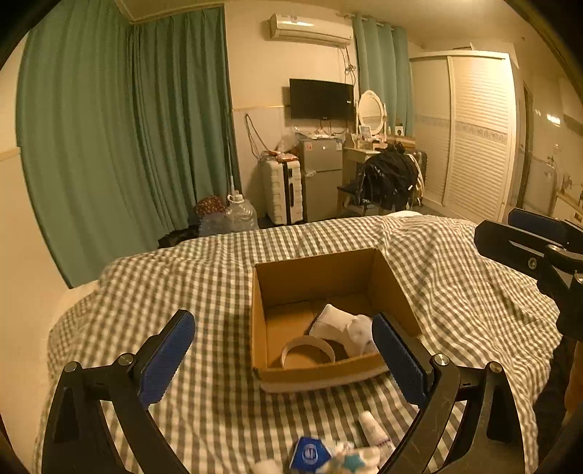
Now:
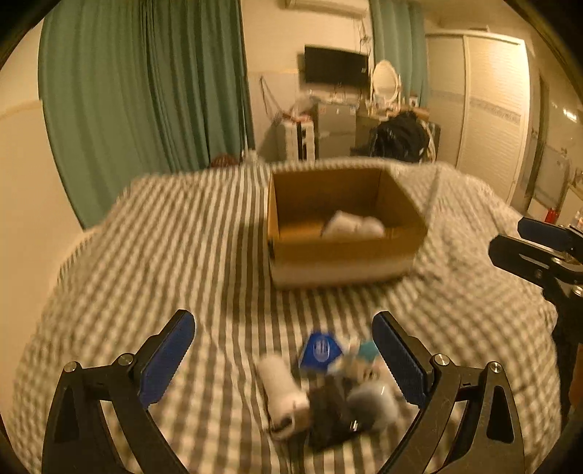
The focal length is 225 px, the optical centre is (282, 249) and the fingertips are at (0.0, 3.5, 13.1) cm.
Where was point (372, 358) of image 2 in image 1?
[355, 469]
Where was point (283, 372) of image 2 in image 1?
[275, 471]
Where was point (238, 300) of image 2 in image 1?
[229, 404]
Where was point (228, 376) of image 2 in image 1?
out of view
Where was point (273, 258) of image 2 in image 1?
[260, 378]
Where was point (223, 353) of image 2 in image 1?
[221, 462]
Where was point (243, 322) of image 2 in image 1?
[236, 426]
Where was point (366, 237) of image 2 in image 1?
[351, 355]
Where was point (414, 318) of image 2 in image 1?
[402, 416]
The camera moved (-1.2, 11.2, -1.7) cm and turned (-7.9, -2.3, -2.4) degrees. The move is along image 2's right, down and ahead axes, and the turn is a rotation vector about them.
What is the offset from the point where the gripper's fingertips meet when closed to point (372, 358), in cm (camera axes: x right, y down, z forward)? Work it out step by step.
In image 1: (355, 469)
Lens distortion: too large to triangulate
Depth by eye ≈ 19.1 cm
Right of the camera ≈ 8.9 cm
Down from the camera ≈ 10.7 cm
Offset = (right, down, depth) − fingertips = (8.9, 10.7, 19.1) − (0.0, 3.5, 13.1) = (8.9, 7.2, 6.0) cm
If I closed now, would that point be between the fingertips? no
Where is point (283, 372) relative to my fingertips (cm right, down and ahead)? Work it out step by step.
In image 1: (275, 471)
Lens distortion: too large to triangulate
Depth by eye ≈ 21.4 cm
Right of the camera ≈ 0.1 cm
Down from the camera ≈ 13.0 cm
Offset = (right, down, depth) − fingertips = (0.1, 13.0, 21.4) − (0.0, 3.5, 13.1) = (0.1, 9.5, 8.3) cm
If I closed now, would that point be between the fingertips? no
